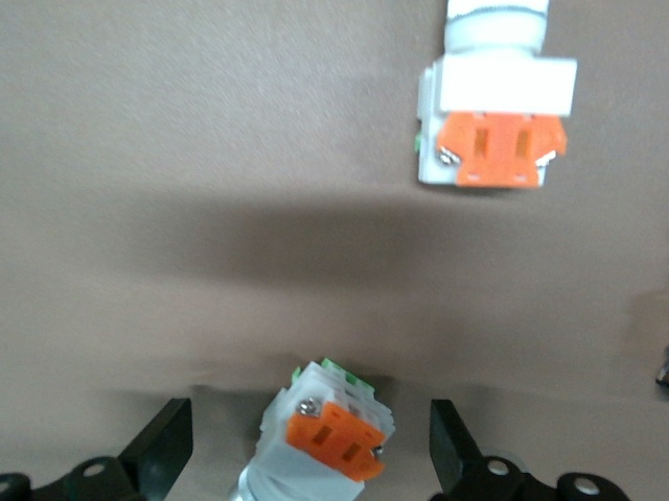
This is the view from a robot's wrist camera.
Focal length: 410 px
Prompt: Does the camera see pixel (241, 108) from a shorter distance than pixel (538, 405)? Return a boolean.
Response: true

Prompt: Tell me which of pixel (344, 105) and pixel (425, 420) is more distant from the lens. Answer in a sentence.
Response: In terms of distance to the camera, between pixel (344, 105) and pixel (425, 420) the larger belongs to pixel (425, 420).

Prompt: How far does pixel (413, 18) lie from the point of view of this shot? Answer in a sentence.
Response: The camera's distance to pixel (413, 18) comes out to 13 centimetres.

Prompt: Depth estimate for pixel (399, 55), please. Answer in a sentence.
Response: The camera sees pixel (399, 55) at a depth of 13 centimetres.

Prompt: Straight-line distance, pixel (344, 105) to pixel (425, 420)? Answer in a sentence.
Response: A straight line from pixel (344, 105) to pixel (425, 420) would be 13 centimetres long.

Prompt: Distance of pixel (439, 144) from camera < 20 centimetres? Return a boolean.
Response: true

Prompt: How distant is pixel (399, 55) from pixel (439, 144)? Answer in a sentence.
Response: The estimated distance from pixel (399, 55) to pixel (439, 144) is 4 centimetres.

